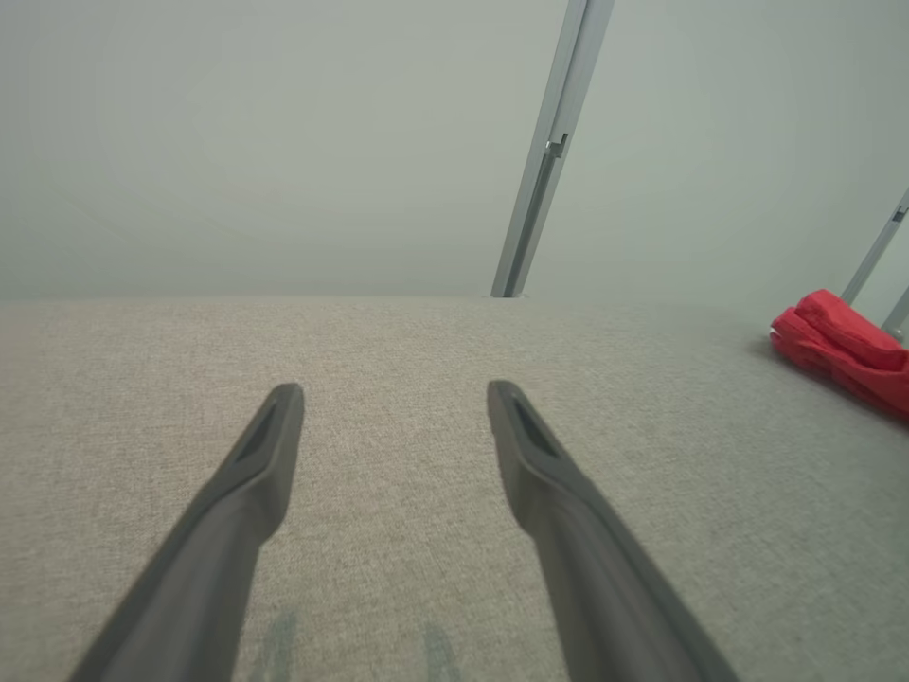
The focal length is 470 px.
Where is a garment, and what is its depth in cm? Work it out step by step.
Pixel: (876, 369)
Endpoints: (864, 401), (896, 339)
Size in the image = sqrt((896 - 864)^2 + (401 - 339)^2) = 70 px
Actual size ≈ 5.2 cm
Depth = focal length * actual size / size in the image = 470 * 5.2 / 70 = 34.9 cm
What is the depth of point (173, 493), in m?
0.17
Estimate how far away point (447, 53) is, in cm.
58.6
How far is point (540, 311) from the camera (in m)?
0.41
